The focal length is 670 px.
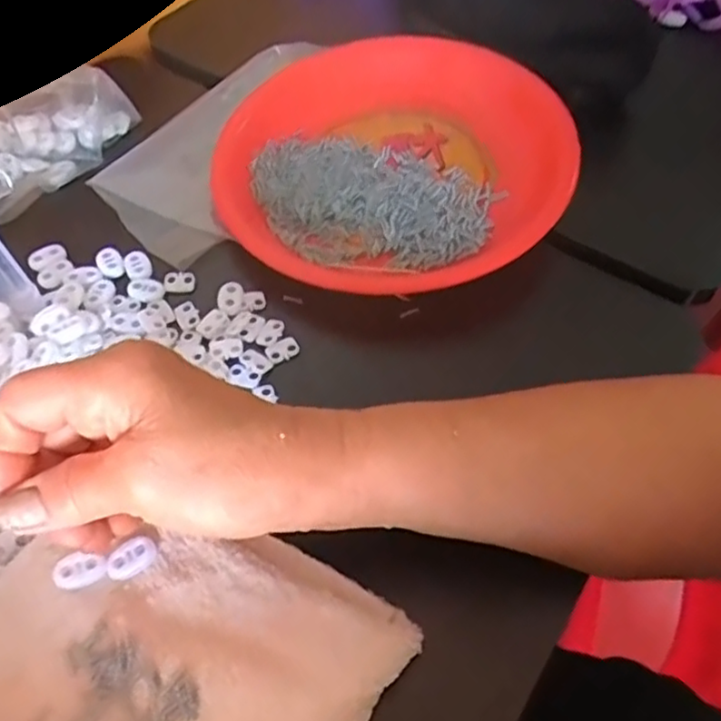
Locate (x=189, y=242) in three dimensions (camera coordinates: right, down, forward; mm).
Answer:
(-107, -73, 420)

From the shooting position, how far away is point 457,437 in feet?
0.85

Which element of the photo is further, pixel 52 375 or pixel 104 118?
pixel 104 118

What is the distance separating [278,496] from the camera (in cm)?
23.5

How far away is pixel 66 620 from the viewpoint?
0.938ft

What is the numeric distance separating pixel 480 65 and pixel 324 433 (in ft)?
1.03

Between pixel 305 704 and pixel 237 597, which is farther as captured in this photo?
pixel 237 597

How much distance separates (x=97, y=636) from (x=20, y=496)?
7.8 centimetres

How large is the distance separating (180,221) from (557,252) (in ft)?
0.80

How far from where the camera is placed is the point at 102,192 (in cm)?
43.4

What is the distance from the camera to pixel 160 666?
0.27 m

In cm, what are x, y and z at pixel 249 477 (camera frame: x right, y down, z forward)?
(-3.8, 4.0, 23.0)

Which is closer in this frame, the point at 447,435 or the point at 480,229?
the point at 447,435

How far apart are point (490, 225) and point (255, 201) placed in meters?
0.15

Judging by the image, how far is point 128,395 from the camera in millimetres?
225

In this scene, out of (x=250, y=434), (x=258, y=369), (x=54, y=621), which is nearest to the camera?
(x=250, y=434)

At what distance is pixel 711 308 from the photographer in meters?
1.12

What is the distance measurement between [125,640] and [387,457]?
13.5cm

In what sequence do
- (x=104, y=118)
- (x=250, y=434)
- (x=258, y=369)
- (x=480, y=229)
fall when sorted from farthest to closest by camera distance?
1. (x=104, y=118)
2. (x=480, y=229)
3. (x=258, y=369)
4. (x=250, y=434)

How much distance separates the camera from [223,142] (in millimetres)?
448

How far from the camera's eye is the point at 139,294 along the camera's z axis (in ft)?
1.32

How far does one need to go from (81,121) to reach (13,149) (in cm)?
5.0

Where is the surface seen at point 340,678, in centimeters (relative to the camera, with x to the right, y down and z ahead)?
(-0.8, 12.4, 26.2)
